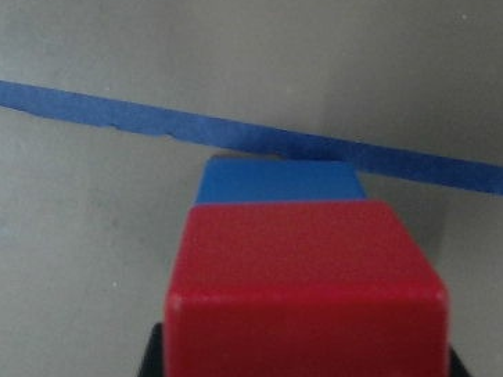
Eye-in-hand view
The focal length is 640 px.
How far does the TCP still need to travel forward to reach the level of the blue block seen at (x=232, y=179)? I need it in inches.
1.4 inches.
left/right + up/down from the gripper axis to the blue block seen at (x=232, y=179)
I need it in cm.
Left by 1.6 centimeters, up by 3.7 centimeters.
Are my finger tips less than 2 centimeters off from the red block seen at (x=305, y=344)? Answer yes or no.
No.
